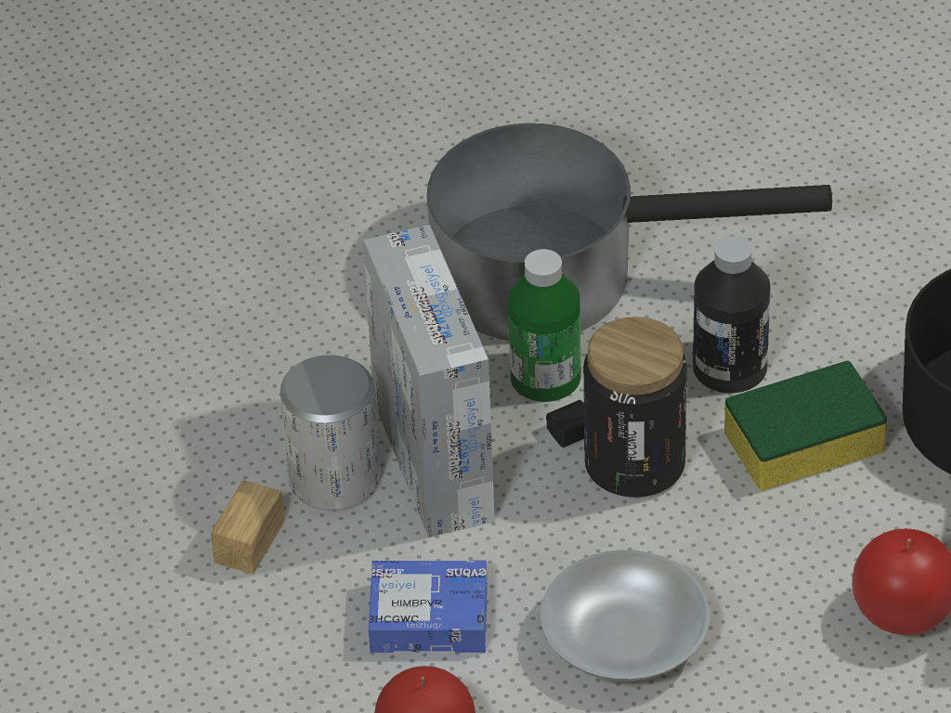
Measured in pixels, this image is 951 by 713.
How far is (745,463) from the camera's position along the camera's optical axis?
3024 millimetres

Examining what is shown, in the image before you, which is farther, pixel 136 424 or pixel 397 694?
pixel 136 424

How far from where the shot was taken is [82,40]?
11.226 ft

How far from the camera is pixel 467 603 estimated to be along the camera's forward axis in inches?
114.17

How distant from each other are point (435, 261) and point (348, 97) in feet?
1.487

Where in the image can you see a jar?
[634, 407]

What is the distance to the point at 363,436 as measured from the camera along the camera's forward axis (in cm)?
296.2

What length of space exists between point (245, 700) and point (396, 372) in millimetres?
286

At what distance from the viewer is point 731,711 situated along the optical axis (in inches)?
112.37

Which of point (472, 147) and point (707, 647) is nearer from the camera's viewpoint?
point (707, 647)

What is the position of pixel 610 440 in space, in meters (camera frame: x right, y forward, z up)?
(0.107, 2.963, -0.066)

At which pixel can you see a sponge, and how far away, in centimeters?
(804, 425), 300.4 centimeters

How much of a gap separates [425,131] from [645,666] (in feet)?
2.115

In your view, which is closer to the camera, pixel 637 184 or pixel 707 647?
pixel 707 647

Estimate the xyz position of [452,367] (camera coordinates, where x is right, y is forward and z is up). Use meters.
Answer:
(-0.017, 2.858, -0.008)

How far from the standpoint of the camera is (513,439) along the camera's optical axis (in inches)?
120.41

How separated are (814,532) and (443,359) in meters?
0.343

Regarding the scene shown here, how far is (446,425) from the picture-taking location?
2.901m

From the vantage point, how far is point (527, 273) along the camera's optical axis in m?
3.012
